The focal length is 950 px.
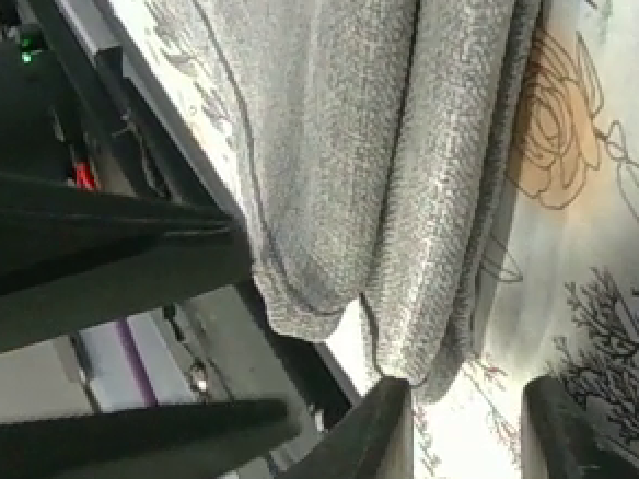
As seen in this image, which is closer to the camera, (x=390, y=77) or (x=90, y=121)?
(x=390, y=77)

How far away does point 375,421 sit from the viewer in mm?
118

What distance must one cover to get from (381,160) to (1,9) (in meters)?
0.344

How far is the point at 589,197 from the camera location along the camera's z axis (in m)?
0.119

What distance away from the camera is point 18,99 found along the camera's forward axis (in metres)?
0.385

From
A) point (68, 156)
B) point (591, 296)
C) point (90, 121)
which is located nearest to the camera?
point (591, 296)

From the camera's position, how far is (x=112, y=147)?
35.5 cm

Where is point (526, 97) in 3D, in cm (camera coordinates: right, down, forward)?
(2.8, -1.9, 12.6)

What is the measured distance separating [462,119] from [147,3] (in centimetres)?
18.1

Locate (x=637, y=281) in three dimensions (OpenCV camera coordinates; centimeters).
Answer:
(4.0, 0.5, 11.5)

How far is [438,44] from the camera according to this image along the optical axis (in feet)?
0.389

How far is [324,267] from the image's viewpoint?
157 mm

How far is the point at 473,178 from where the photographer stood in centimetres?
12.8

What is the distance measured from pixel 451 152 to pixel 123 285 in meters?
0.065

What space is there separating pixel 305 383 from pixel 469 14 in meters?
0.177

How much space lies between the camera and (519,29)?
0.388 ft

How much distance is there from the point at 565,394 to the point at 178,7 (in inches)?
6.44

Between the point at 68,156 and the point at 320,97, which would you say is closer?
the point at 320,97

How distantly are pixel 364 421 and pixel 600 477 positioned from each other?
1.34 inches

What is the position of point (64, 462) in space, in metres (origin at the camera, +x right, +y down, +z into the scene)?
(-0.032, 0.029, 0.127)

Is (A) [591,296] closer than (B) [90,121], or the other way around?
(A) [591,296]

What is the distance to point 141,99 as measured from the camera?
1.148ft

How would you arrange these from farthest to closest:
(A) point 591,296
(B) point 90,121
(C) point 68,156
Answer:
1. (C) point 68,156
2. (B) point 90,121
3. (A) point 591,296
